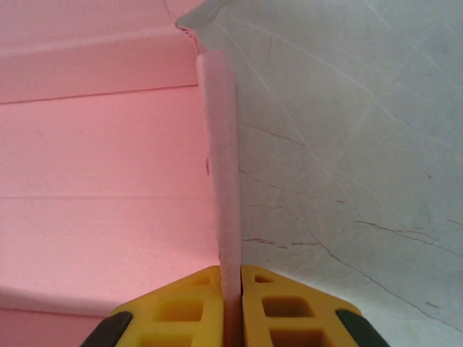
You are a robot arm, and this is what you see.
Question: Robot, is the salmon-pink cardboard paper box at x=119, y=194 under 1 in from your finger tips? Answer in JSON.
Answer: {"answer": false}

